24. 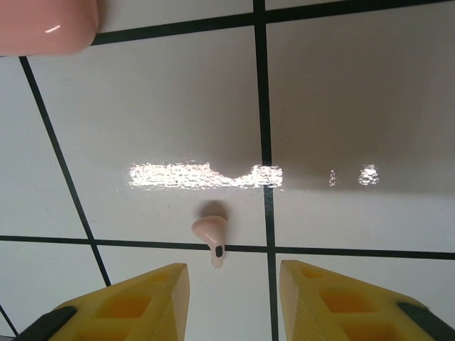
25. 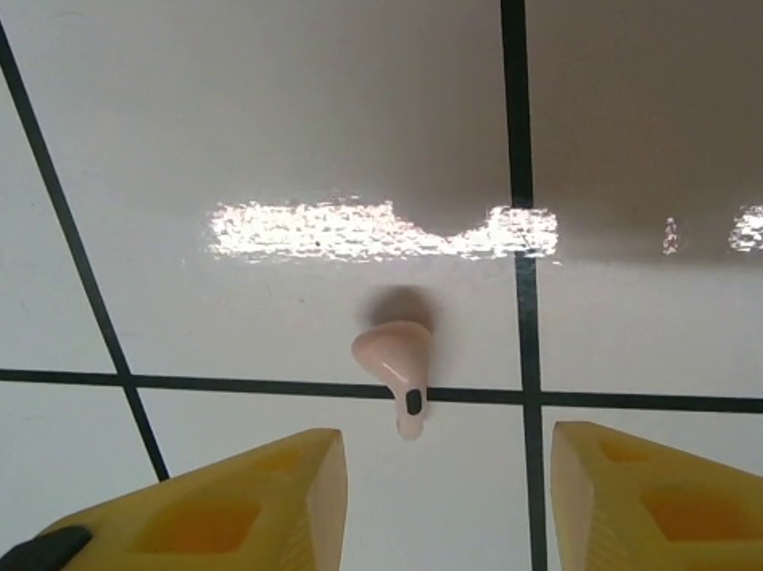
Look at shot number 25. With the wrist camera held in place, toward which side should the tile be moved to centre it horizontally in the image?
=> right
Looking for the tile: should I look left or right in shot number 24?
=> left
